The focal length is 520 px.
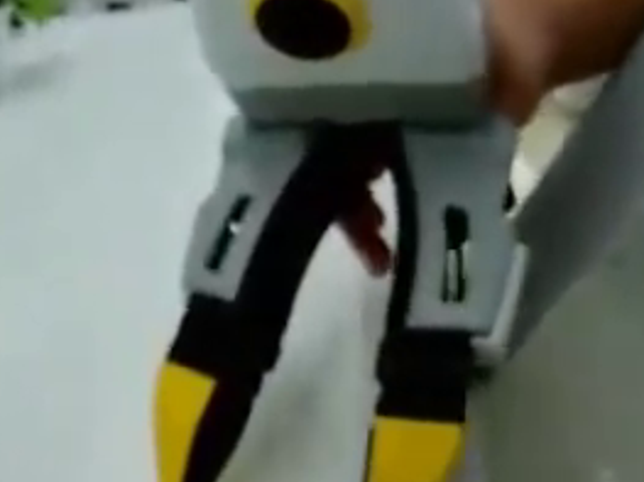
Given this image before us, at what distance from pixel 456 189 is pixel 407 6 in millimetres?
50

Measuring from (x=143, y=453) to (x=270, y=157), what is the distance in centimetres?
10.9

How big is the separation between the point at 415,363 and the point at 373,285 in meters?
0.134

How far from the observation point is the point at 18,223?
0.972 ft

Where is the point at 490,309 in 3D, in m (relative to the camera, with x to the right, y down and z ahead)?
(0.041, 0.015, 0.122)

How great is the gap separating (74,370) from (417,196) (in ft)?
0.495

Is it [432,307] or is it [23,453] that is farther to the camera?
[23,453]

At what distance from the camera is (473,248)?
12.9 cm

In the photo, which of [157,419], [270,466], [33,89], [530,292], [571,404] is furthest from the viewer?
[571,404]

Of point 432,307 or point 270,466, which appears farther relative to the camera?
point 270,466

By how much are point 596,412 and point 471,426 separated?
141.5 centimetres

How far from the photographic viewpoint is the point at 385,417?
0.390 ft

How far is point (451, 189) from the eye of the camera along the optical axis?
0.137m

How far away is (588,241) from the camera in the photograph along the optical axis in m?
0.217

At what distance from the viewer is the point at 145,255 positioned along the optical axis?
266mm

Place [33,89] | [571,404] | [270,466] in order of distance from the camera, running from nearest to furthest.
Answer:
1. [270,466]
2. [33,89]
3. [571,404]

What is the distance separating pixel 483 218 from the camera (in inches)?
5.18

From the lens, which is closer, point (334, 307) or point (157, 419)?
point (157, 419)

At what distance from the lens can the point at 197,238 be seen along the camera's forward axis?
0.523 feet

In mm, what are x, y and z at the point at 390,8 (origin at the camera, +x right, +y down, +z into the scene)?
(18, -55, 113)

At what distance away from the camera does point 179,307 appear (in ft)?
0.758

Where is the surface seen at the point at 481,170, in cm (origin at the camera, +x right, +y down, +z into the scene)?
(4.3, -2.1, 13.7)

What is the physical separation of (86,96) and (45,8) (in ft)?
0.786
